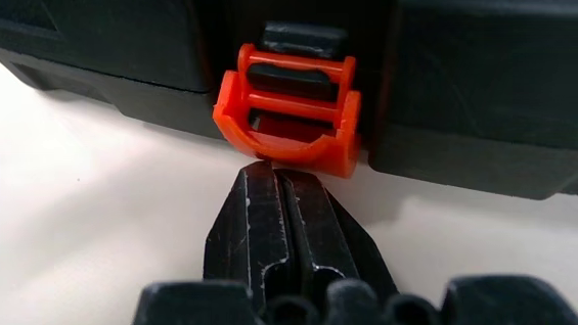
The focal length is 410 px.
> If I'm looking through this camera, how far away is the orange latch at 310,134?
0.087 m
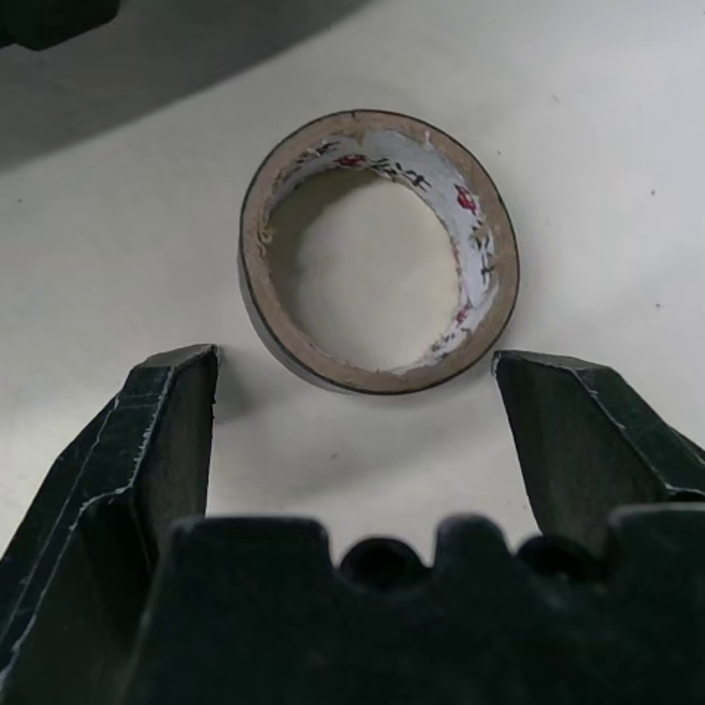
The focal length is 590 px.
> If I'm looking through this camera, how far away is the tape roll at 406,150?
0.111 m
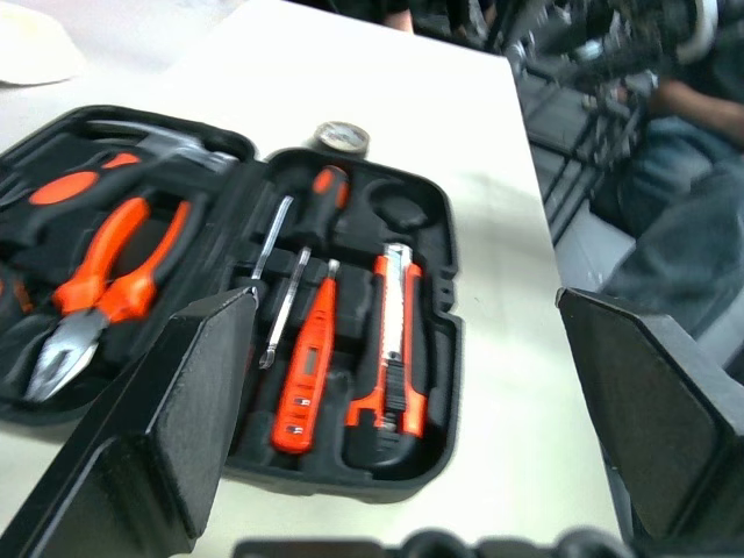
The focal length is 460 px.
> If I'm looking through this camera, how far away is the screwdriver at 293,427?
0.204 m
